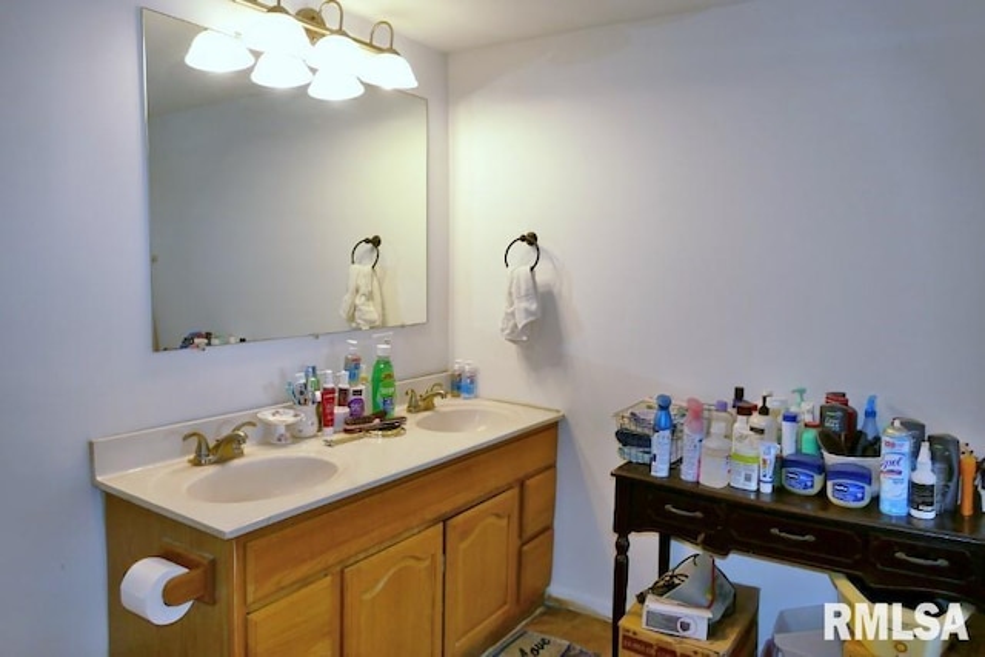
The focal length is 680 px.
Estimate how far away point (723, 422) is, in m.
2.028
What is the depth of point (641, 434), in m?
2.109
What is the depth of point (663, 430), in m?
2.000
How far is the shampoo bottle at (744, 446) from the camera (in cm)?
188.0
